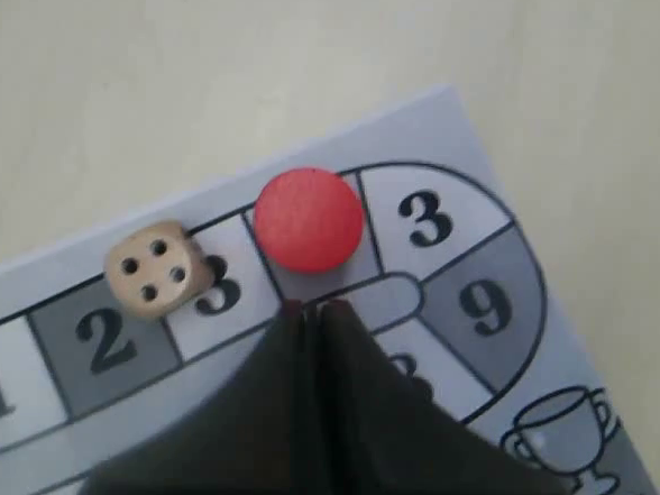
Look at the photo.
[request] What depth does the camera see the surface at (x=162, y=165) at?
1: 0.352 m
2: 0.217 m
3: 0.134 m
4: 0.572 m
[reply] 2
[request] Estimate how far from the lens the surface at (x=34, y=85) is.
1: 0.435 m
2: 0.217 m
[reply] 2
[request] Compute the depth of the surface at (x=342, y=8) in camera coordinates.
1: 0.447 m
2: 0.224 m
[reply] 2
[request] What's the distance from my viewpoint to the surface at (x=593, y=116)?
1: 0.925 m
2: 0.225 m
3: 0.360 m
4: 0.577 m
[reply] 2
